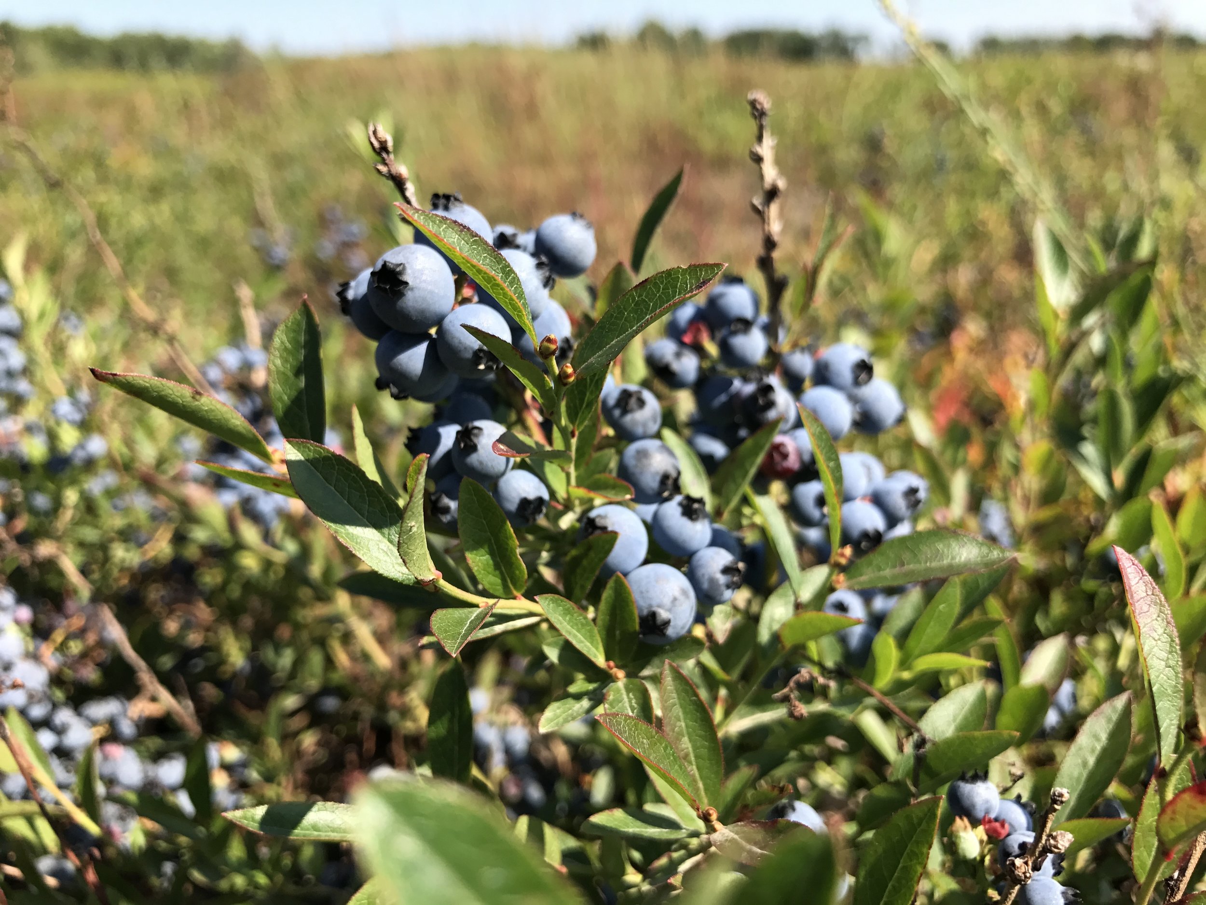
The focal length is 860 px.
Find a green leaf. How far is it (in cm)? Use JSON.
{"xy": [1156, 648], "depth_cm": 8.8}
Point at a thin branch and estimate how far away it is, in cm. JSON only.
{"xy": [768, 209], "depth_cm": 13.0}
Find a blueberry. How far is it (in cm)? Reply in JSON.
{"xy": [411, 288], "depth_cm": 9.5}
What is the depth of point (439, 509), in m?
0.11
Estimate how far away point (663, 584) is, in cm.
10.6
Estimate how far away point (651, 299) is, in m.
0.09
